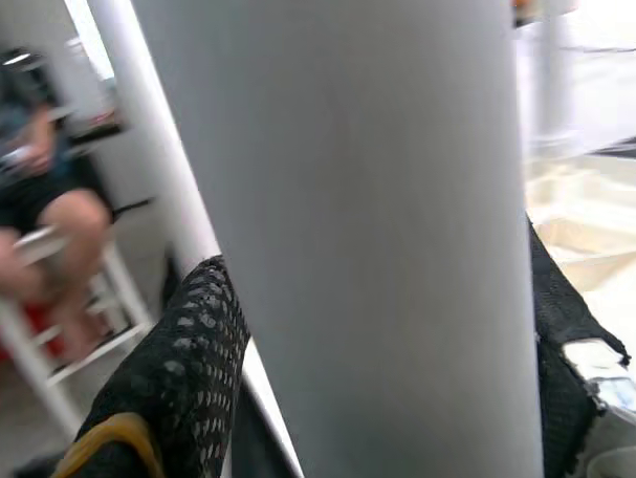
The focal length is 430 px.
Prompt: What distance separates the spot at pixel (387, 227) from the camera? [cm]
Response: Roughly 4.1 cm.

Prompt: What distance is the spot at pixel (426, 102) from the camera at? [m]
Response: Close to 0.049 m.

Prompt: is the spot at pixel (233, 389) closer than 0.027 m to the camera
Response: no

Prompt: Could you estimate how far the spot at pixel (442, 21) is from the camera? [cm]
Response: Maybe 5.2 cm.

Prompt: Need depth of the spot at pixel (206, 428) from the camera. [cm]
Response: About 6.0 cm.

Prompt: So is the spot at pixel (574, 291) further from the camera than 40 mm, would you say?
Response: yes

